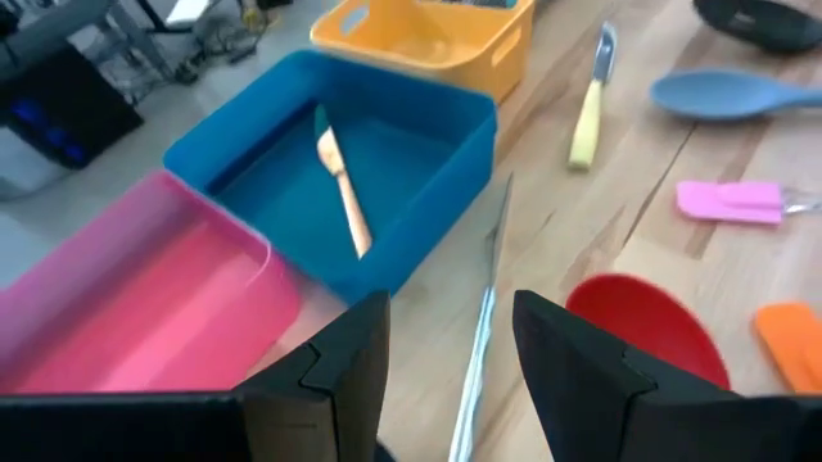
(1) Would the pink rectangular tray located at (156,306) appear on the right or left if this photo were shown mirrored?
Solution: right
(2) If the image were rotated 180 degrees, which side would the pink rectangular tray located at (156,306) be on, right or left?
Solution: right
